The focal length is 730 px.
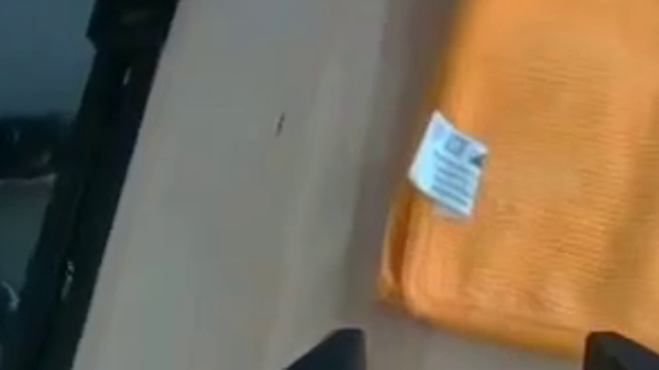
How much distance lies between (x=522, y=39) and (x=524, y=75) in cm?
1.1

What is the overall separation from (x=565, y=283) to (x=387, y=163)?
62 mm

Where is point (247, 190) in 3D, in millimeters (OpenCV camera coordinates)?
(-23, 2, 219)

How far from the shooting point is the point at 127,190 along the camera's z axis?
22.4cm

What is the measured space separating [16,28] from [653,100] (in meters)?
0.984

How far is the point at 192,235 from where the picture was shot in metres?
0.217

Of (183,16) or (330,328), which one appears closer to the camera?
(330,328)

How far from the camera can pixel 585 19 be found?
214mm

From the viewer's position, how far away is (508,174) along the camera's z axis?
7.90 inches

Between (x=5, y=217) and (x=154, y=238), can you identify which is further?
(x=5, y=217)

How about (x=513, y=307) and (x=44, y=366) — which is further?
(x=44, y=366)

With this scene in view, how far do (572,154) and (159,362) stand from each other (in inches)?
5.05

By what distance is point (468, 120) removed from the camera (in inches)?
8.16

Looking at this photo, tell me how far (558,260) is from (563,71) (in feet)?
0.186

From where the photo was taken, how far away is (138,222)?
8.68 inches

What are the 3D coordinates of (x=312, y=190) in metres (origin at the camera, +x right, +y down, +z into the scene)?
(-0.004, 0.002, 0.216)

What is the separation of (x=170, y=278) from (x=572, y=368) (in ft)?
0.375

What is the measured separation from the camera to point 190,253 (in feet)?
0.705

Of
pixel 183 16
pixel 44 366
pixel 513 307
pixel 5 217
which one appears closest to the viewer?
pixel 513 307

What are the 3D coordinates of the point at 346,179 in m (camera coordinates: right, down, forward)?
(0.006, -0.001, 0.216)

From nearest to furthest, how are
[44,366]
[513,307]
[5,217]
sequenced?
1. [513,307]
2. [44,366]
3. [5,217]

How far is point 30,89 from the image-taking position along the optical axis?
0.999 metres

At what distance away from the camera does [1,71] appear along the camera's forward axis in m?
1.015
